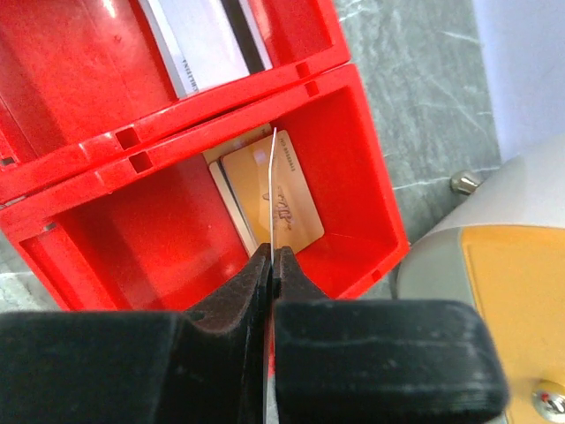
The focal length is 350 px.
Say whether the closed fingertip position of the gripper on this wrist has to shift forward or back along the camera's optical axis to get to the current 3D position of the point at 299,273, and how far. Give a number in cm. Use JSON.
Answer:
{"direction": "back", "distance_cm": 4.2}

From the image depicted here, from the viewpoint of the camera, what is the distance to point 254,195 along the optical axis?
23.7 cm

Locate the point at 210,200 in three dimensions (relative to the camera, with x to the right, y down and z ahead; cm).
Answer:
(-5.1, -0.6, 22.5)

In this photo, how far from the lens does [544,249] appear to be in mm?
180

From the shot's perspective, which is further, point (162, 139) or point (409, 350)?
point (162, 139)

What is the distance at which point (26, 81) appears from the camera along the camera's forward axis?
0.17 meters

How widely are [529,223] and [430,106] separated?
0.636 ft

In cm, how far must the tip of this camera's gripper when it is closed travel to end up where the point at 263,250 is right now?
1.4

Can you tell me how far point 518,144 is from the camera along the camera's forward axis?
42.2 cm

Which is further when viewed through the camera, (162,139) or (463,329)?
(162,139)

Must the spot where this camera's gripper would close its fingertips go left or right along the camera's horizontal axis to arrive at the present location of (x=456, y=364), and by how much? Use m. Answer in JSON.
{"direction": "right", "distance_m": 0.018}

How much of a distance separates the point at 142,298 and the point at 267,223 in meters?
0.09

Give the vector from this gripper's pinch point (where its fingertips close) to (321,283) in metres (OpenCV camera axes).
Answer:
(0.023, 0.028, 0.059)

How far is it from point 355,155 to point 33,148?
6.75 inches

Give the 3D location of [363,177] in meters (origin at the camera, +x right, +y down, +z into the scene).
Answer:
(0.045, -0.019, 0.209)

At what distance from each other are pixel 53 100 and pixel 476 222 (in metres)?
0.25

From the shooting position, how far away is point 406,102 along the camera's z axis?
327 mm

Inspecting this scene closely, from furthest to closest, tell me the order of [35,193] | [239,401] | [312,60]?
[312,60], [35,193], [239,401]

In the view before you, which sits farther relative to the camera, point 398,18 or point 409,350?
point 398,18

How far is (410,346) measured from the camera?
31mm

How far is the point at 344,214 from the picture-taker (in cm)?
23.9

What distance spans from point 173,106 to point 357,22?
21.8 centimetres

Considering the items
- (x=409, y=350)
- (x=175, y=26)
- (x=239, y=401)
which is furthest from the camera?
(x=175, y=26)

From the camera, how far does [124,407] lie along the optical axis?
29mm

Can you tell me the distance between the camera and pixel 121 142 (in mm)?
127

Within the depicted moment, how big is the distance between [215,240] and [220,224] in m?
0.01

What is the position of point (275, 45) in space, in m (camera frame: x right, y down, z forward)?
(-0.008, -0.102, 0.215)
